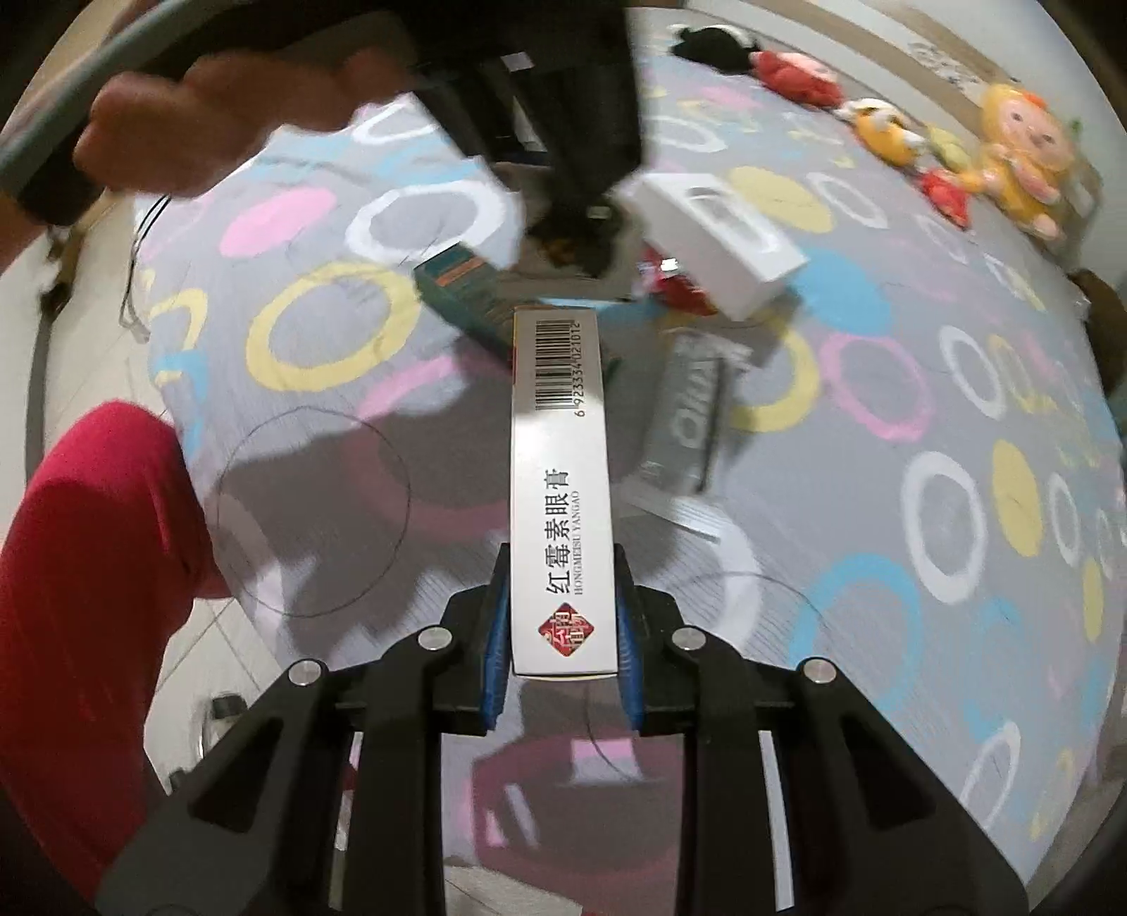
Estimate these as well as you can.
In reality, the white box at (565, 628) is 2.2 cm wide.
Looking through the camera, the white box at (565, 628) is about 8.7 cm away.
